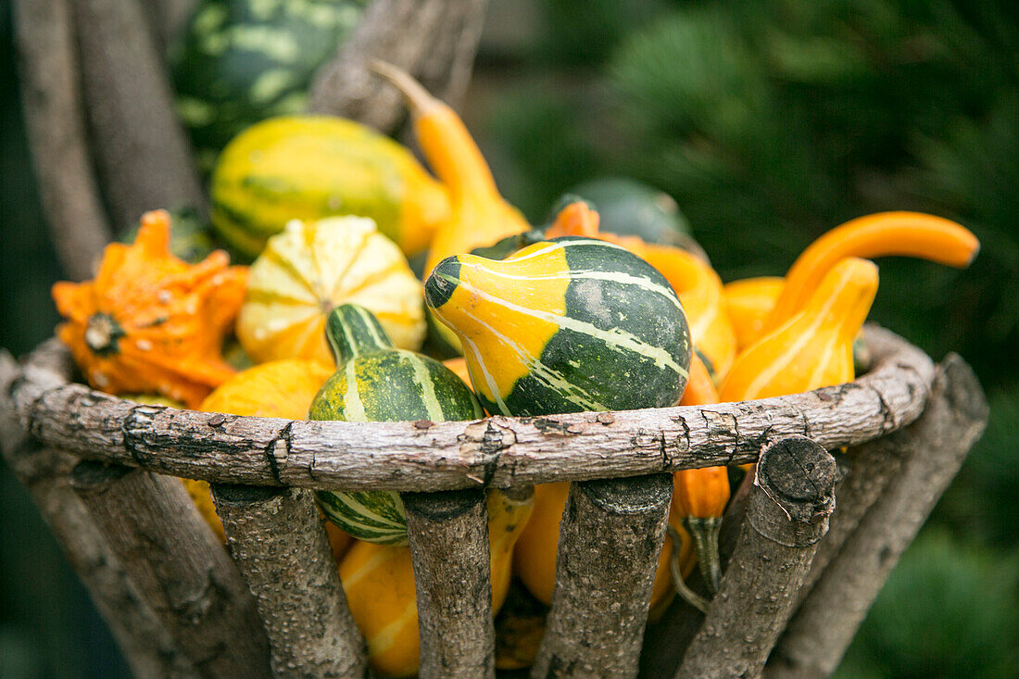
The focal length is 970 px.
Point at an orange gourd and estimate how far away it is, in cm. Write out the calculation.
Location: (702, 487)
Edge pixels: (694, 355), (712, 594)
Apparent span = sqrt((712 - 694)^2 + (594 - 355)^2) = 240 px
True span ≈ 8.3 cm
Distance = focal length * true span / apparent span = 970 * 8.3 / 240 = 33.5 cm
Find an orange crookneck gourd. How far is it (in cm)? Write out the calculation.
Location: (873, 245)
Edge pixels: (762, 324), (960, 224)
Apparent span = sqrt((960 - 762)^2 + (324 - 224)^2) = 222 px
True span ≈ 9.6 cm
Distance = focal length * true span / apparent span = 970 * 9.6 / 222 = 41.9 cm
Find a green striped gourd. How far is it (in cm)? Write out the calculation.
Location: (563, 328)
Edge pixels: (425, 300), (688, 353)
Apparent span = sqrt((688 - 425)^2 + (353 - 300)^2) = 268 px
True span ≈ 8.9 cm
Distance = focal length * true span / apparent span = 970 * 8.9 / 268 = 32.2 cm
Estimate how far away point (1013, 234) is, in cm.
55.3
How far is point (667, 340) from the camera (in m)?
0.326
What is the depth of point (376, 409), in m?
0.325
